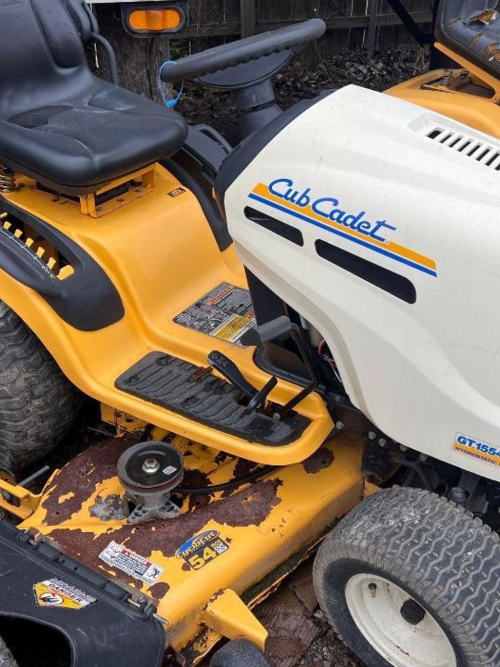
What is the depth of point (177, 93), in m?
2.385
